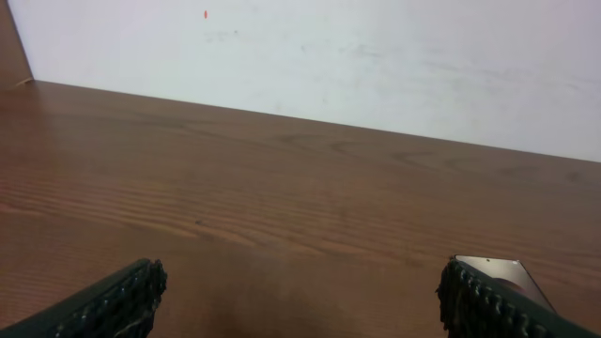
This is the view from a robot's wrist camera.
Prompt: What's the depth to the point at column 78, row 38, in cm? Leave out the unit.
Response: 54.8

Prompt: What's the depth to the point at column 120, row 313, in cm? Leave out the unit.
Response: 7.9

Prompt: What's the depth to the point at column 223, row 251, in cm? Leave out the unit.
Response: 30.4

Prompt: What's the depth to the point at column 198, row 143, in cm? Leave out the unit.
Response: 47.3

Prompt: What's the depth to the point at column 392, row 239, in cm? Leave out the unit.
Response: 35.1

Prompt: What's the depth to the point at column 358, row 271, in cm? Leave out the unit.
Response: 30.5

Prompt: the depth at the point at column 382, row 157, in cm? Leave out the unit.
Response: 52.1

